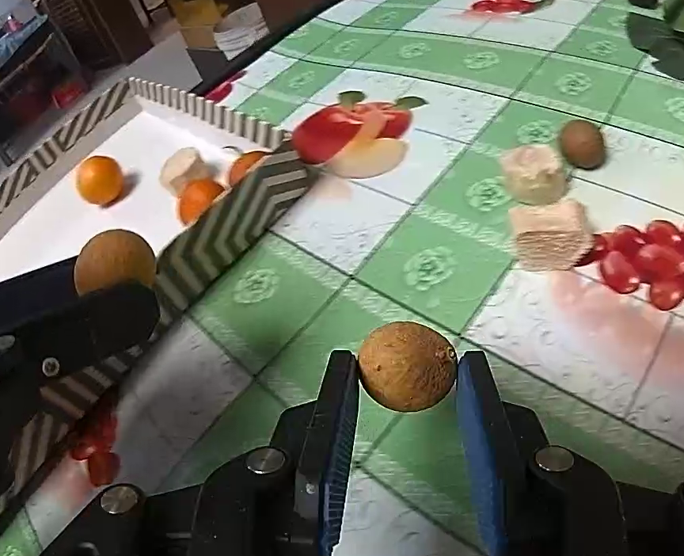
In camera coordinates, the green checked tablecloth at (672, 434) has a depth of 127 millimetres.
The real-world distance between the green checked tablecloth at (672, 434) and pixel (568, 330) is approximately 55 millimetres.
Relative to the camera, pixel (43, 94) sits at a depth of 3324 millimetres.
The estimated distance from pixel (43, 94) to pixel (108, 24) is 856 millimetres.
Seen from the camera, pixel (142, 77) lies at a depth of 2919 millimetres.
